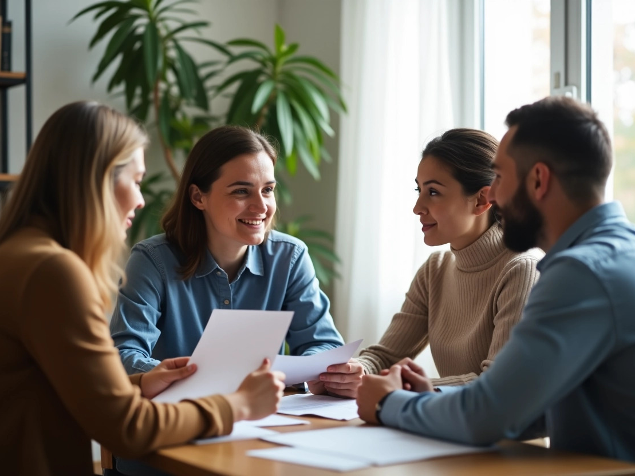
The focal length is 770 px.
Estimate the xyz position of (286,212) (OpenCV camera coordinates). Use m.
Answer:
(-0.19, -0.15, 4.60)

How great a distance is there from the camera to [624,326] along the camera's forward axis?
124 centimetres

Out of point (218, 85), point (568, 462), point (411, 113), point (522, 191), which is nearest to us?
point (568, 462)

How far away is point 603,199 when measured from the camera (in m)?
1.39

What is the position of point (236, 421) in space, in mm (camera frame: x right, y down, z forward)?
(-144, 327, 1356)

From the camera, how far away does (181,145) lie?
3845 millimetres

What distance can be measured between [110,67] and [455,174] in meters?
2.56

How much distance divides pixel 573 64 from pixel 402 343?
149cm

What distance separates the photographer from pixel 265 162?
2219 millimetres

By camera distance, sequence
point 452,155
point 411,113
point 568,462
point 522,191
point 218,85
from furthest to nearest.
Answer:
point 218,85
point 411,113
point 452,155
point 522,191
point 568,462

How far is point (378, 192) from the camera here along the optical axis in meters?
3.76

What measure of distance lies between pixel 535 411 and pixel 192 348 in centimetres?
115

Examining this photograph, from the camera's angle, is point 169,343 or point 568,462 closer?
point 568,462

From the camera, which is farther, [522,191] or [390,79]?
[390,79]

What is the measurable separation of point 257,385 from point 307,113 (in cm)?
257

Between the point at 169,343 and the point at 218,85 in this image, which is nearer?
the point at 169,343

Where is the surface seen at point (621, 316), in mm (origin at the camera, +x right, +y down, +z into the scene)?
(487, 126, 1234)

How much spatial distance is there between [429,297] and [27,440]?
1.23 m

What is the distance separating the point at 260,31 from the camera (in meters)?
4.56

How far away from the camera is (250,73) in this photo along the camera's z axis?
3823mm

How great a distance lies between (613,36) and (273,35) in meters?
2.22

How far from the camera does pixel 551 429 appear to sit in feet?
4.44

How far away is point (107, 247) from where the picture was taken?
140 cm
